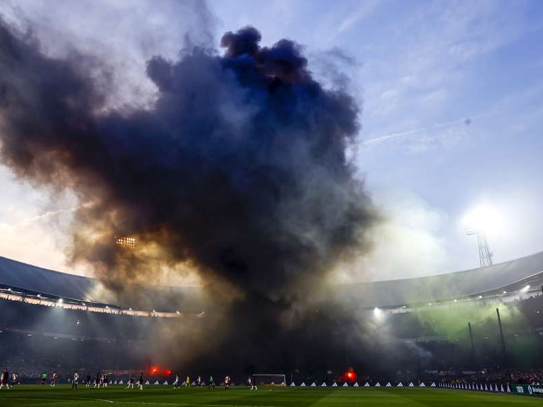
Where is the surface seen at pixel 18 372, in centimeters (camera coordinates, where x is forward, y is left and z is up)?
(6678, 4243, -2834)

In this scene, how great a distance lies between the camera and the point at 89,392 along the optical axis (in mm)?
36127

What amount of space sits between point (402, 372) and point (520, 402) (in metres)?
52.5

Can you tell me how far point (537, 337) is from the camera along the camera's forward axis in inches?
3053

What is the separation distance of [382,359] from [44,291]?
2544 inches

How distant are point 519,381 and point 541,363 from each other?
2830 cm

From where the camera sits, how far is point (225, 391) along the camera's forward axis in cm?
4482

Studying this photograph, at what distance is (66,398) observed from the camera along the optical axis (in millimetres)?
26832

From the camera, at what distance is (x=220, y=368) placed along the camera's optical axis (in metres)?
69.4

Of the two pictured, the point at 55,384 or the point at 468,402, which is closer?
the point at 468,402

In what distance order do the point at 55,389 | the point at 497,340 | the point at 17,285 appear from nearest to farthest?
1. the point at 55,389
2. the point at 17,285
3. the point at 497,340

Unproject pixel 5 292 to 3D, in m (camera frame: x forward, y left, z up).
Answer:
(70.09, 46.96, -15.66)

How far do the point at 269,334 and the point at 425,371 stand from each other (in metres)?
33.7

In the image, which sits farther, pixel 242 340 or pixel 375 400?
pixel 242 340

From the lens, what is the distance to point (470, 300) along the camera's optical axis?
8065 centimetres

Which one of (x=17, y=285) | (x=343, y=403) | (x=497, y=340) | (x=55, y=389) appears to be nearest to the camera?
(x=343, y=403)

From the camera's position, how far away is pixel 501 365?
252 ft

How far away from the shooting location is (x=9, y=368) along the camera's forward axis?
218ft

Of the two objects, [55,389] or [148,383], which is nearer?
[55,389]

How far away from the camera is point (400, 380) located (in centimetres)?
7195

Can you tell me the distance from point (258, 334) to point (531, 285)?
47.5m

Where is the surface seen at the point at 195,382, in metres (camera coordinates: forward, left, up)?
(68.43, 12.98, -30.38)

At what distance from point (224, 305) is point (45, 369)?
35722mm
